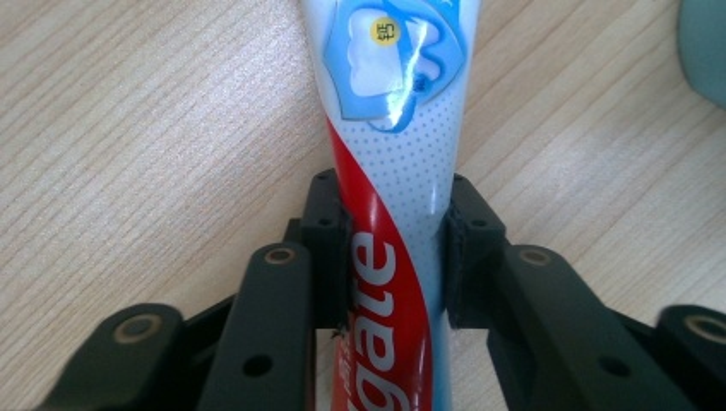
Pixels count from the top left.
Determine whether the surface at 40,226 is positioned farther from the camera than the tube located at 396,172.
yes
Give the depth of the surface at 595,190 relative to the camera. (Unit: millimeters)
Close to 123 millimeters.
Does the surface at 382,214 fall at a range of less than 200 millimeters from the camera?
yes
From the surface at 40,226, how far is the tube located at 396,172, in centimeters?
Looks like 10.3 centimeters.
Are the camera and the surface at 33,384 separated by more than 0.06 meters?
yes
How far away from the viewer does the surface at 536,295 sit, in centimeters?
Maybe 6.4 centimeters.
